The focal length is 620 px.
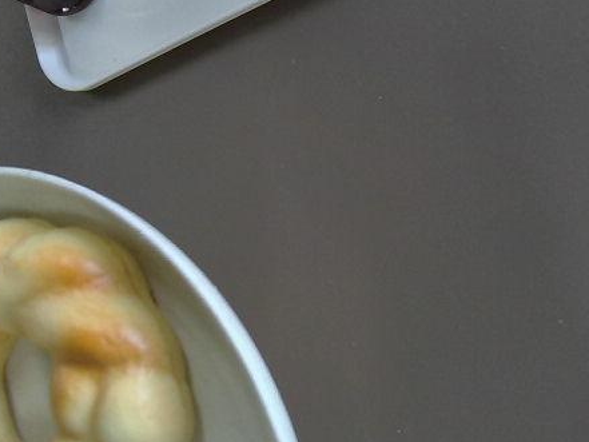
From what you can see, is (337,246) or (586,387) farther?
(337,246)

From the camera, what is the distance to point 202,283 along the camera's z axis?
0.181 metres

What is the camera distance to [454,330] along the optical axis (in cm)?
33.5

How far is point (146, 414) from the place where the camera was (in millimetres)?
165

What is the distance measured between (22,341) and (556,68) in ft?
0.902

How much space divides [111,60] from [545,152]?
281 mm

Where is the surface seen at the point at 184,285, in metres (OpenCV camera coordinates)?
(-0.032, 0.019, 0.181)

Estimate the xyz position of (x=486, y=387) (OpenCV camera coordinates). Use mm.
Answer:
(103, 90, 329)

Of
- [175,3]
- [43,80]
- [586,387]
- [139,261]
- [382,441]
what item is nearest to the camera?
[139,261]

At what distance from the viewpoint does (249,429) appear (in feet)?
0.598

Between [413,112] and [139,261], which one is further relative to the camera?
[413,112]

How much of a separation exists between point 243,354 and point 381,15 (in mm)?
238

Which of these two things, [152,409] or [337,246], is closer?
[152,409]

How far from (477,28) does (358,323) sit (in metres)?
0.175

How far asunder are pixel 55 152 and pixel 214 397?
1.019ft

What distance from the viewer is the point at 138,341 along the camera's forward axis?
0.560ft

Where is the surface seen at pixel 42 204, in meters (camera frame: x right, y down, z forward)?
(-0.076, -0.005, 0.187)

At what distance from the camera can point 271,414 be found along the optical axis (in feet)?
0.580

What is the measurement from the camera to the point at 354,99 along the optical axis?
355mm

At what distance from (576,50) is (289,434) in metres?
0.245

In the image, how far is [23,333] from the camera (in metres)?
0.177

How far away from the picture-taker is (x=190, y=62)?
396mm

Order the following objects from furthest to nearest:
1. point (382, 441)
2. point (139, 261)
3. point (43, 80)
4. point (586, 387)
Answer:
1. point (43, 80)
2. point (382, 441)
3. point (586, 387)
4. point (139, 261)
